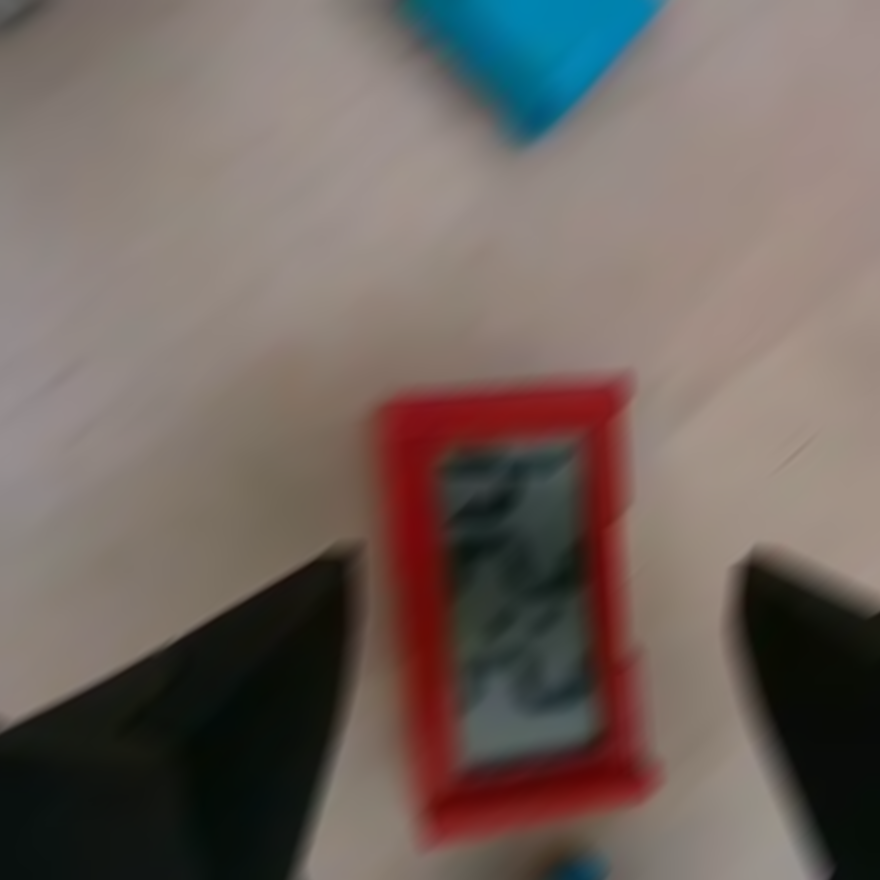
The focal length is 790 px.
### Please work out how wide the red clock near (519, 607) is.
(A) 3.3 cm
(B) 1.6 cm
A

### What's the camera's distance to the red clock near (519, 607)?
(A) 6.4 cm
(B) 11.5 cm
B

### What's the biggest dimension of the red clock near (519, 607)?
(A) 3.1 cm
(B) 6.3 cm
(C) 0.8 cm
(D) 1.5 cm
B

